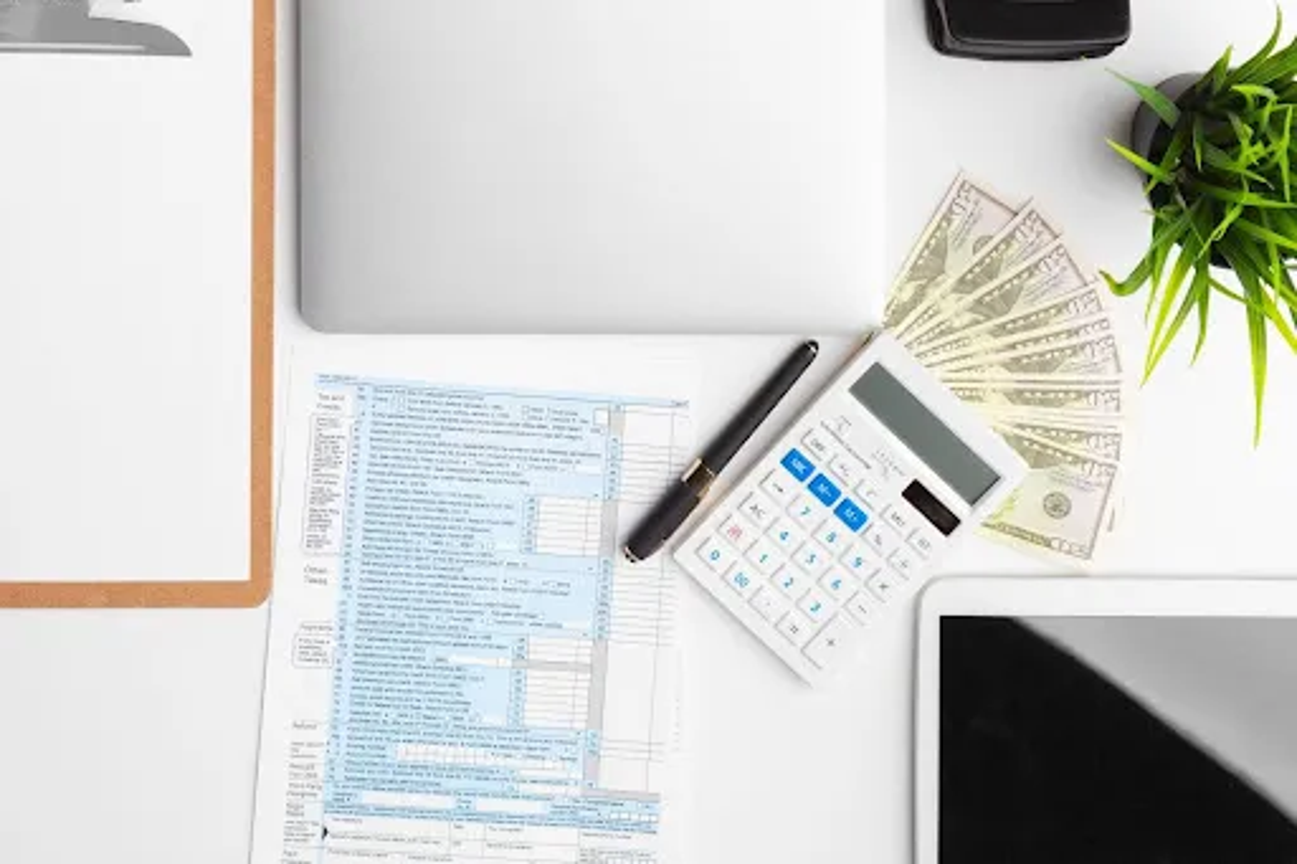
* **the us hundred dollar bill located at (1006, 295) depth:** 1.113 m
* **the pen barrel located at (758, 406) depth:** 1.101 m
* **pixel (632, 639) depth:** 1.110 m
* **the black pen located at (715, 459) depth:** 1.103 m
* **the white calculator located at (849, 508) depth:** 1.104 m
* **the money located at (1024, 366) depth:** 1.114 m
